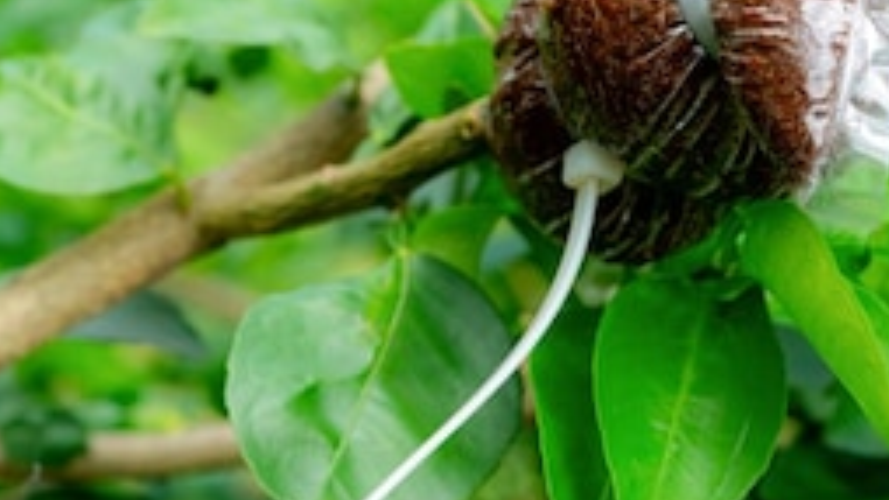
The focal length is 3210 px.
depth at the green leaf at (369,389) (m)	0.56
